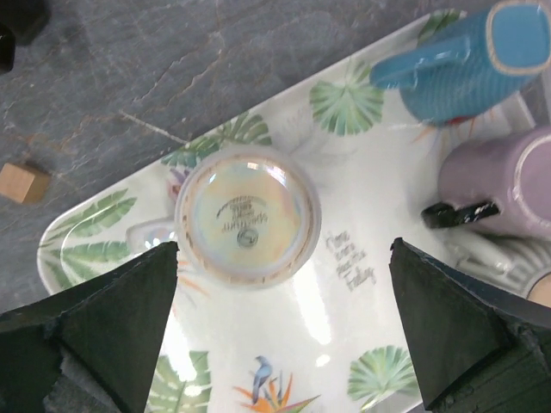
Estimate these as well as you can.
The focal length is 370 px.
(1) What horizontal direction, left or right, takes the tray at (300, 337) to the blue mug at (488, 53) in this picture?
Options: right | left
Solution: right
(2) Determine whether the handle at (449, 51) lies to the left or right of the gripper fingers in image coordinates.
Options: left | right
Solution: right
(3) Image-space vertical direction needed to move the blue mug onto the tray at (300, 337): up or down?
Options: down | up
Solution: down
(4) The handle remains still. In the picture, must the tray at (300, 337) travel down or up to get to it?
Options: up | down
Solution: up
